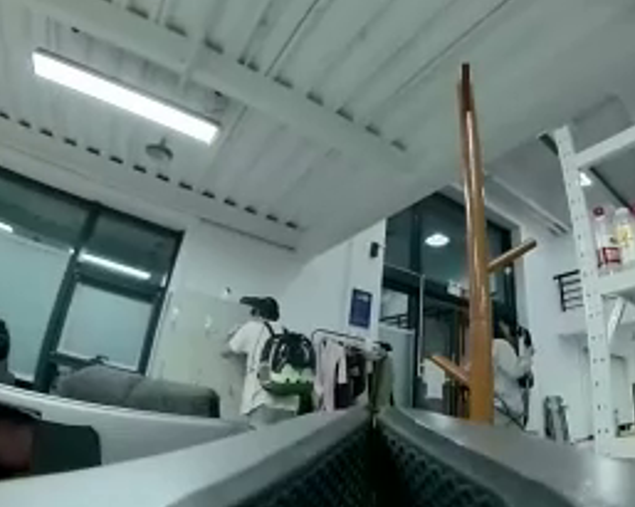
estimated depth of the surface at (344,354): 3.83 meters.
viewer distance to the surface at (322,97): 2.29 meters.
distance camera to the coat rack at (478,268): 0.51 meters.
